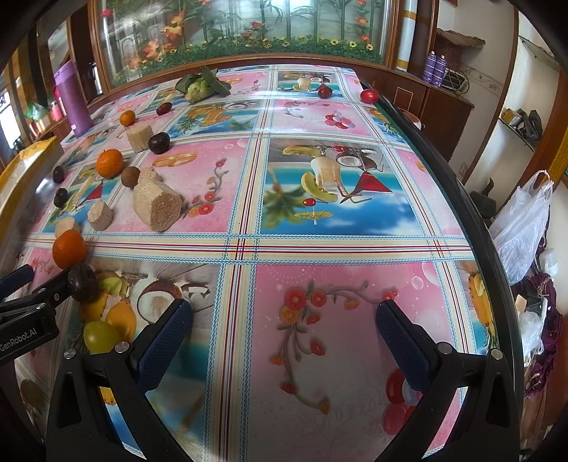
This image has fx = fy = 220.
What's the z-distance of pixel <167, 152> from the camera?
Close to 20.9 cm.

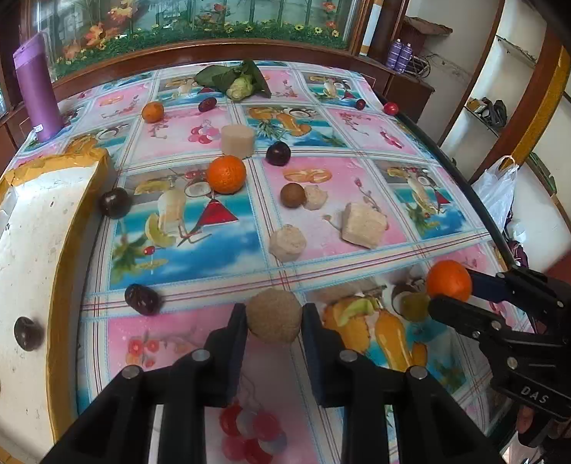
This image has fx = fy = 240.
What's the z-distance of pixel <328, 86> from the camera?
Close to 42.3 cm.

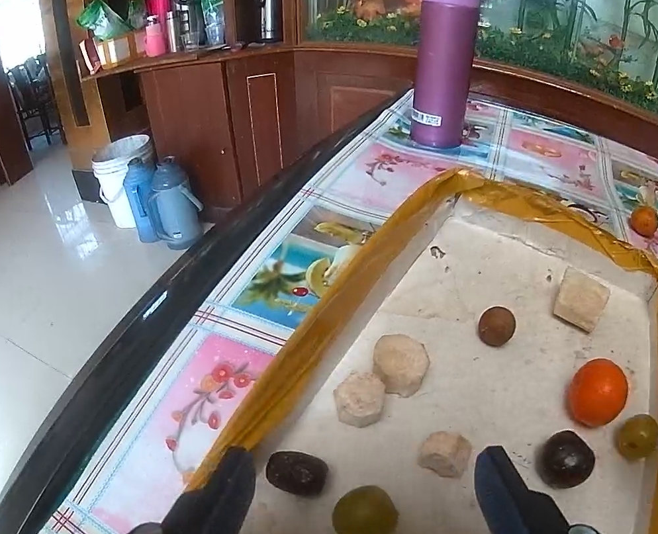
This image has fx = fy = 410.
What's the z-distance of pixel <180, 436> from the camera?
Close to 18.1 cm.

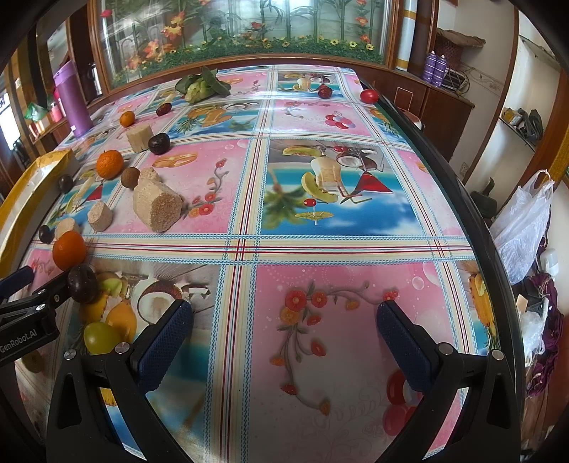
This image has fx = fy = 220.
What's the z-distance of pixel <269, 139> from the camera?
Close to 21.5 cm.

